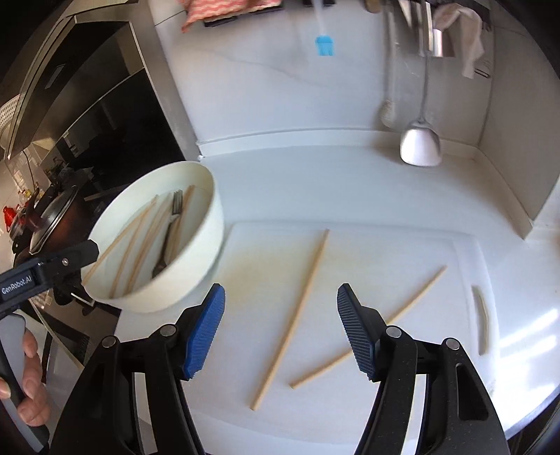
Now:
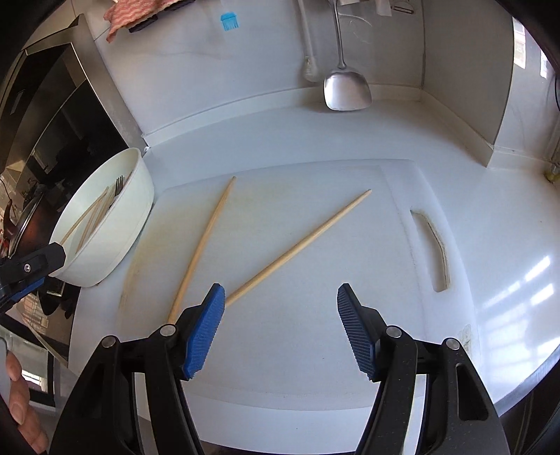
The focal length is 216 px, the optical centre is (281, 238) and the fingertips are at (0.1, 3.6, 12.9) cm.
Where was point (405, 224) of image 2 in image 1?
[468, 301]
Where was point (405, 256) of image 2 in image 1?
[464, 326]
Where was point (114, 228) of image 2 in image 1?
[190, 263]
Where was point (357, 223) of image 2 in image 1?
[436, 297]
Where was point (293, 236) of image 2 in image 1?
[389, 306]
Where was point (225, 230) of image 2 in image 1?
[325, 290]
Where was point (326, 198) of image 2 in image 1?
[413, 270]
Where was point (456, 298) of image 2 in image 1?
[490, 356]
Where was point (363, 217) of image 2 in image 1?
[440, 292]
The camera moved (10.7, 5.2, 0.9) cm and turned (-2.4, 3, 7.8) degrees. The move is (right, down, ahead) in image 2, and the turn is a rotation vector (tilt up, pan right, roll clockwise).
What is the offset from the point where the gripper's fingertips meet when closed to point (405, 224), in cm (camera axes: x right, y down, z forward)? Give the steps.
Same point in image 1: (468, 301)
Lens distortion: too large to triangulate
Depth by eye ≈ 19.4 cm
Right of the camera ≈ 12.7 cm
Down from the camera ≈ -1.5 cm
From the fingertips = (right, down, depth) - fingertips = (12.7, -1.5, 19.4) - (0.1, 3.6, 12.9) = (12.6, -5.1, 6.5) cm
Would closing now pinch that exact spot? no
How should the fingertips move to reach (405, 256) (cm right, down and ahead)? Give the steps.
Same point in image 1: (464, 326)
Lens distortion: too large to triangulate
Depth by eye ≈ 17.7 cm
Right of the camera ≈ 11.5 cm
Down from the camera ≈ 1.6 cm
From the fingertips = (right, down, depth) - fingertips = (11.5, 1.6, 17.7) - (0.1, 3.6, 12.9) = (11.4, -2.0, 4.8) cm
Would closing now pinch that exact spot? no
